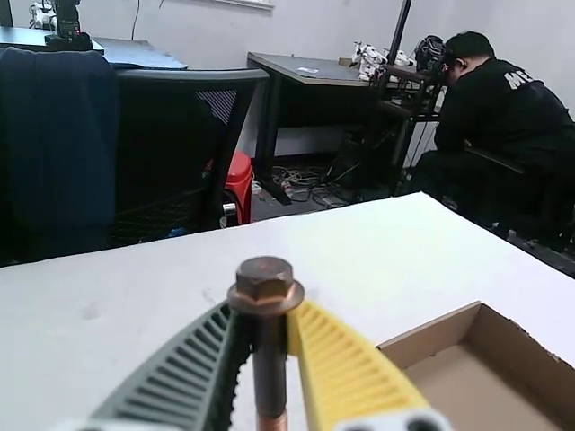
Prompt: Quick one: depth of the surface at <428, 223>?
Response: About 0.753 m from the camera.

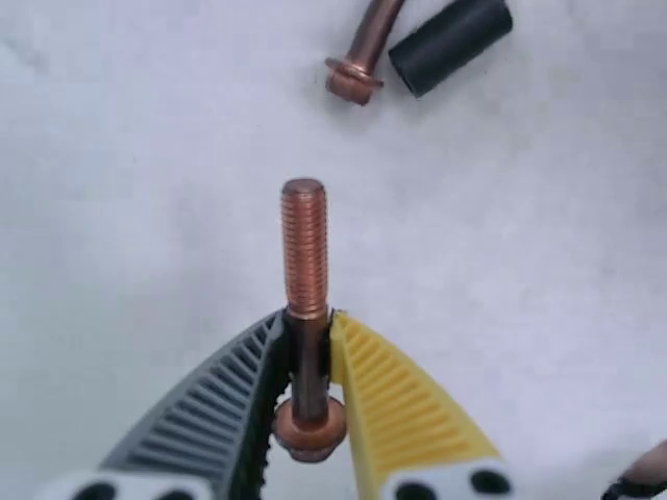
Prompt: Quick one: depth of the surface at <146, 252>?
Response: About 0.193 m from the camera.

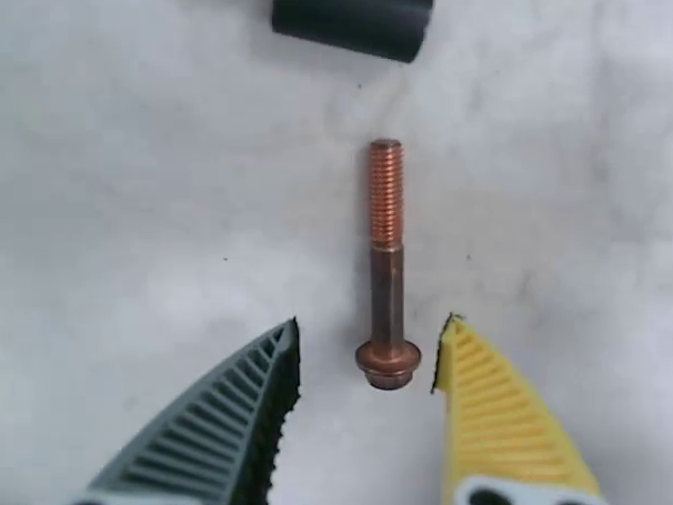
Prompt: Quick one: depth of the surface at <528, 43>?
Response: About 0.137 m from the camera.

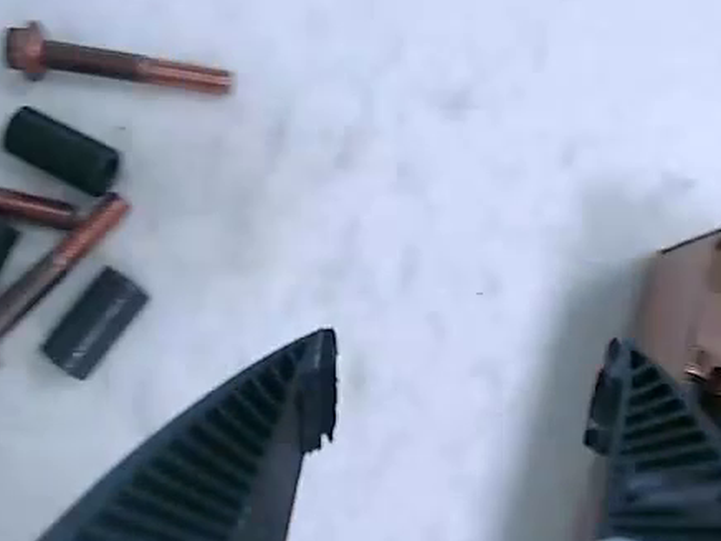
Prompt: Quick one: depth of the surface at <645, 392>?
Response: About 0.112 m from the camera.

